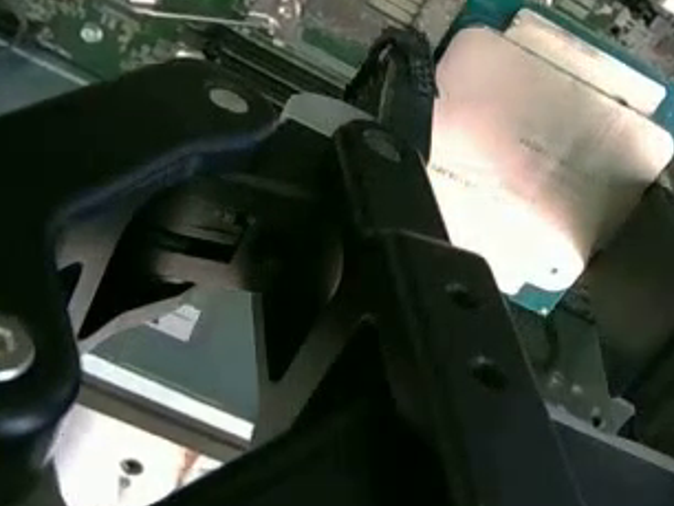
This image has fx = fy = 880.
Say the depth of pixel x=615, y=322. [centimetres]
14.5 cm
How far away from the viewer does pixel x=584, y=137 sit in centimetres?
14.7 cm
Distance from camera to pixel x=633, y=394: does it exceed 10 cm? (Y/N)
Y
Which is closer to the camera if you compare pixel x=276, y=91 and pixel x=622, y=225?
Pixel x=622, y=225
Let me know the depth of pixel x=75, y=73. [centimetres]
37.0 cm
